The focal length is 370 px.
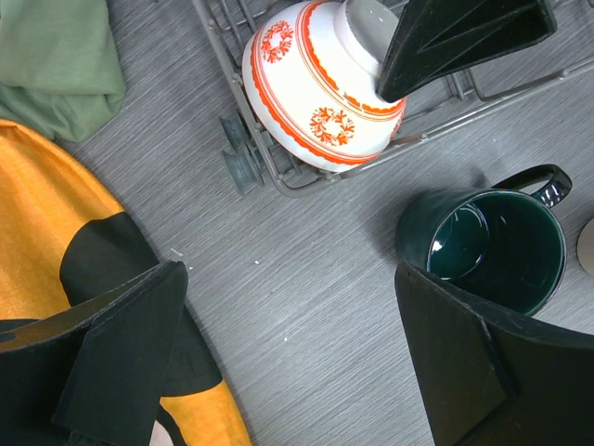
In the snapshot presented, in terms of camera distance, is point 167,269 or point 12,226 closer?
point 167,269

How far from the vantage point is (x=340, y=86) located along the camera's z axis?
19.4 centimetres

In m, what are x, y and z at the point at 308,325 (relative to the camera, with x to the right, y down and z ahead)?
(0.009, 0.087, 0.316)

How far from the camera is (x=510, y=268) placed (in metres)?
0.264

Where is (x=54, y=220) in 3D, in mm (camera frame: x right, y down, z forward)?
(-172, -3, 254)

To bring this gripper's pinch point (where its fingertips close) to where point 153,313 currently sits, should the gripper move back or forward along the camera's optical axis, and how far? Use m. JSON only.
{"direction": "back", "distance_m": 0.034}

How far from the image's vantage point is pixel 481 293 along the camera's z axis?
0.273m

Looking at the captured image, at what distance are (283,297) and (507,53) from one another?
230 millimetres

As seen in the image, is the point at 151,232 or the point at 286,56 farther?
the point at 151,232

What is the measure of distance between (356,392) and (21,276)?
10.78 inches

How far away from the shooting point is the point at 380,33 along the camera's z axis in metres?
0.197

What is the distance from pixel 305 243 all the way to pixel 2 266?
8.05 inches

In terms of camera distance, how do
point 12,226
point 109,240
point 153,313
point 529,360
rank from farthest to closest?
1. point 109,240
2. point 12,226
3. point 153,313
4. point 529,360

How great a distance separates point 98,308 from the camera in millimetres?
92

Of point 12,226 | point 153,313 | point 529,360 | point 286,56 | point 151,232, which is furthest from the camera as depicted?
point 151,232

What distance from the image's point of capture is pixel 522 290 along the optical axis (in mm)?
242

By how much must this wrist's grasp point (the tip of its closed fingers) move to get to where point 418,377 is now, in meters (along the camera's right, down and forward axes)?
(0.044, 0.034, -0.025)

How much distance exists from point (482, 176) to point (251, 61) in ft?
0.681

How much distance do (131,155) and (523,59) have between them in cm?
32.3

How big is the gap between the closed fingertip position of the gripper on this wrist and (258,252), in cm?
15.9

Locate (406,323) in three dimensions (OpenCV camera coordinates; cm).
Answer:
(4.1, 3.7, 13.7)

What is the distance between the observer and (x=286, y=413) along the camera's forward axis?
328 millimetres

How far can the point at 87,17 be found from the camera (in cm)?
24.6

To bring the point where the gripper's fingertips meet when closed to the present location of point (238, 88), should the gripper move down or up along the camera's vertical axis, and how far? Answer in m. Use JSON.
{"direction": "up", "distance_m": 0.093}

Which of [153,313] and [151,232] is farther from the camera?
[151,232]

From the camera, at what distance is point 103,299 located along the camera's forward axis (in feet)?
0.326

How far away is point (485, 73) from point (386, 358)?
0.823ft
